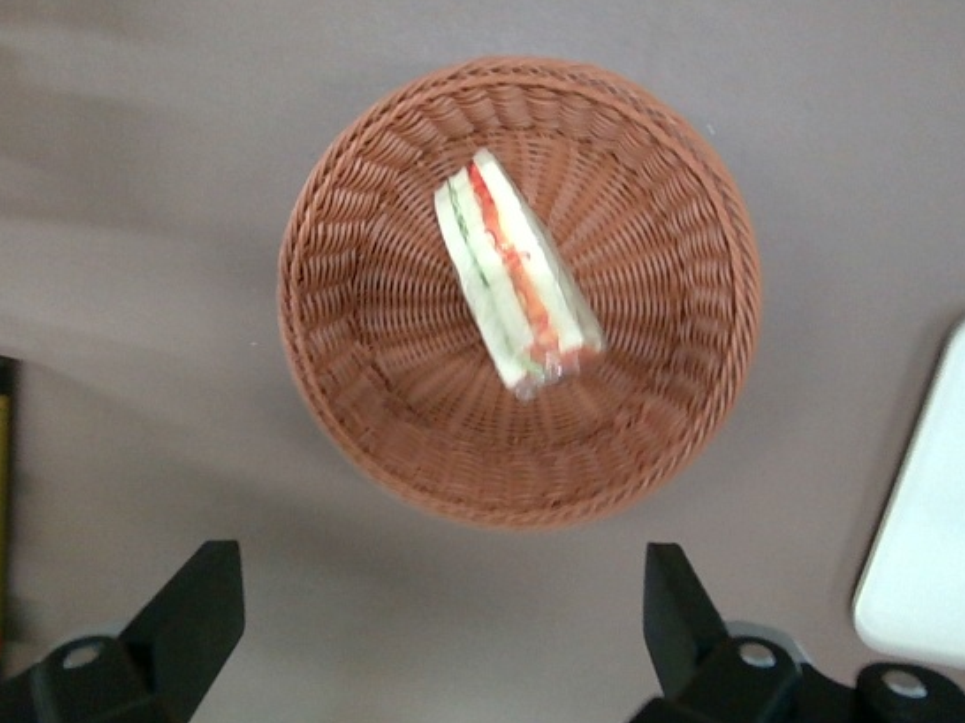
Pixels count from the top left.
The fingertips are 31.7 cm off the table.
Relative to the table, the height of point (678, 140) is 5.8 cm.
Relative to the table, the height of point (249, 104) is 0.0 cm.
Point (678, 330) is 1.6 cm above the table.
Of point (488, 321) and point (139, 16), point (488, 321) is higher.
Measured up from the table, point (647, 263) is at 1.6 cm.
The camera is 46.2 cm above the table.
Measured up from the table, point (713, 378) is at 5.0 cm.
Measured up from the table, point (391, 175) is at 1.9 cm.
